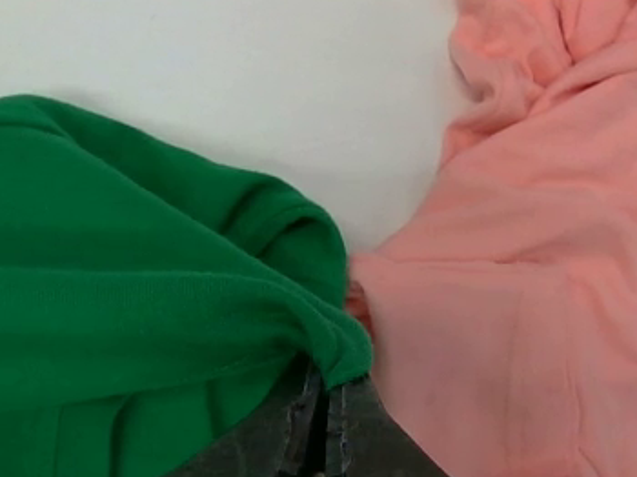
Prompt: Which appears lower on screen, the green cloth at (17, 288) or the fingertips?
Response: The fingertips.

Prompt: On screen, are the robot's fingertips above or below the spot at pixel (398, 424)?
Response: Above.

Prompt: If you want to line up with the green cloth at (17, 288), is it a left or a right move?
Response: Left.

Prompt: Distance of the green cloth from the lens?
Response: Approx. 18.7cm.

